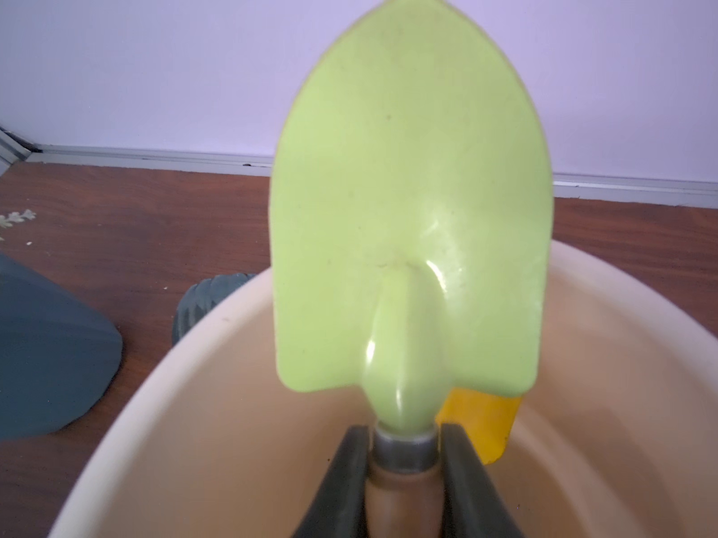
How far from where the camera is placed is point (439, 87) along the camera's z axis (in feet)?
0.209

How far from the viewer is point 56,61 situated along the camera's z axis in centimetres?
39.7

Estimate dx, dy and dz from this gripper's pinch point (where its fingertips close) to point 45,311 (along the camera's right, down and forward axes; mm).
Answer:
(-253, -21, 163)

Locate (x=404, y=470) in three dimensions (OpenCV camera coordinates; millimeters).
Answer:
(11, 46, 73)

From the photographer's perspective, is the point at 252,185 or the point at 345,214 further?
the point at 252,185

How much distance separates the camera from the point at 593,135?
0.286 meters

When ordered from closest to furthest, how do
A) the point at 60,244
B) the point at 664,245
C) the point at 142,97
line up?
the point at 664,245, the point at 142,97, the point at 60,244

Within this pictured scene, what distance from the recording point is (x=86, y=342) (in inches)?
11.52

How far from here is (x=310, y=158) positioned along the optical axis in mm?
70

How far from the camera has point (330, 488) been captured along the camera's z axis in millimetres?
68

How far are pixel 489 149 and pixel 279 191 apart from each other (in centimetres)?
4.8

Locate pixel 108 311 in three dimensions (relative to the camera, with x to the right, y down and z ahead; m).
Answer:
(-0.281, 0.045, 0.372)

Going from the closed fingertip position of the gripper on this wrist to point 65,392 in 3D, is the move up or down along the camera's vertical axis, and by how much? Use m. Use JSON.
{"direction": "down", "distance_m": 0.049}

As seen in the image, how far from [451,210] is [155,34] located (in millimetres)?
410

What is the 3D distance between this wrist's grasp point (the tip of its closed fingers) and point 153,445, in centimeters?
8.6

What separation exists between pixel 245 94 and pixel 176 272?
212 mm

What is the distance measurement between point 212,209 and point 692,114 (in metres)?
0.541

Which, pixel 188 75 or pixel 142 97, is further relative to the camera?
pixel 142 97

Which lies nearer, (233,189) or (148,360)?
(148,360)

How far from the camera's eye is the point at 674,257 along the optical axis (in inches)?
11.37

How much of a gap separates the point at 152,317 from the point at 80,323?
0.074 metres

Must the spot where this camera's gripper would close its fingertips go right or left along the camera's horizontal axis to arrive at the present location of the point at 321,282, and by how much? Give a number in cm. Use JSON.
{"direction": "left", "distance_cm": 2.3}

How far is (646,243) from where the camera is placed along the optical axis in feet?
0.989

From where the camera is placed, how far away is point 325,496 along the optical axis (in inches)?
2.61

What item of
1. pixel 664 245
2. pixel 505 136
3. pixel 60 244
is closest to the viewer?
pixel 505 136

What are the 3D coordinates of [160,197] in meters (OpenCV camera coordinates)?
(-0.281, -0.095, 0.463)

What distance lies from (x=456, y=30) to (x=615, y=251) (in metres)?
0.355
